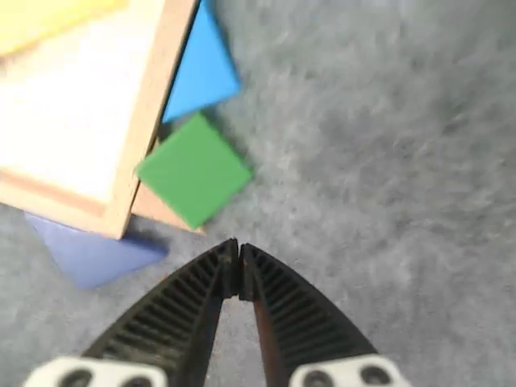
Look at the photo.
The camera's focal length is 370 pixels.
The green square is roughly 4 cm across.
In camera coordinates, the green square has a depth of 15 cm.
